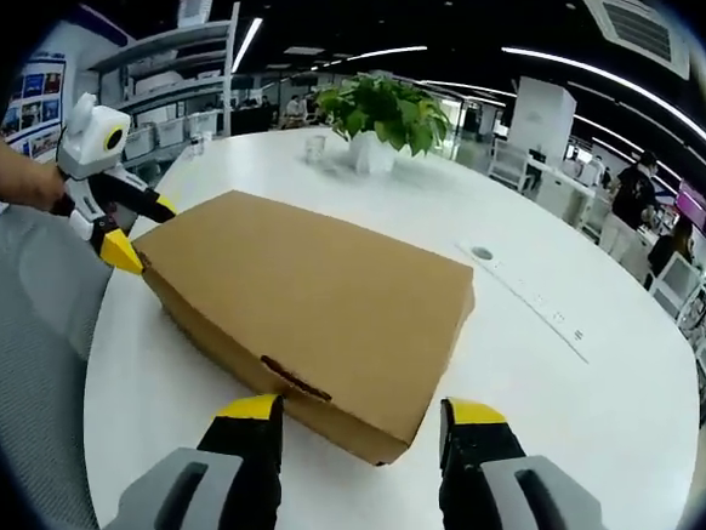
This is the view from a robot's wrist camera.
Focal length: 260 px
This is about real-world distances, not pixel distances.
the point at [525, 203] to the point at [454, 238] dist: 540 millimeters.
the point at [356, 433] camera range: 99 millimeters.
measured distance the point at [545, 302] to the point at [324, 448]: 360 millimeters.
the point at [454, 238] compared to the point at [525, 203], nearer: The point at [454, 238].
the point at [356, 433] ↔ the point at [305, 290] distance: 83 millimeters.
far object the point at [545, 302] vs the point at [305, 290]: The point at [545, 302].
